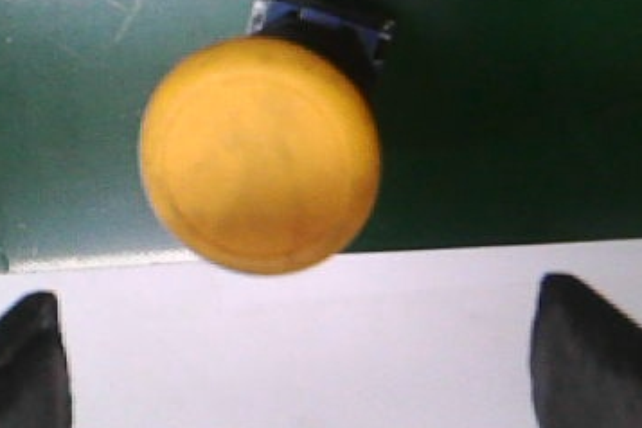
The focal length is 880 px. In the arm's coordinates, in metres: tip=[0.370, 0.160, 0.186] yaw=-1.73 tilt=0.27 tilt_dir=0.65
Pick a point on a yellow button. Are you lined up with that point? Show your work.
Yellow button: pixel (258, 135)
Where the gripper would land: (390, 174)
Offset right in the picture ~ -0.014 m
Offset up in the picture ~ 0.023 m
Picture right, in the arm's axes = (cos(yaw), sin(yaw)) = (cos(-1.73), sin(-1.73)) = (-0.159, -0.987)
Picture up, in the arm's axes = (-sin(yaw), cos(yaw)) = (0.987, -0.159)
Move = offset right * picture right + offset up * picture up = -0.014 * (-0.159, -0.987) + 0.023 * (0.987, -0.159) = (0.025, 0.010) m
Goal = tip + move = (0.370, 0.160) + (0.025, 0.010) = (0.395, 0.170) m
Length of the move = sqrt(0.025**2 + 0.010**2) = 0.027 m
Lined up (within 0.02 m)? 0.027 >= 0.02, so no
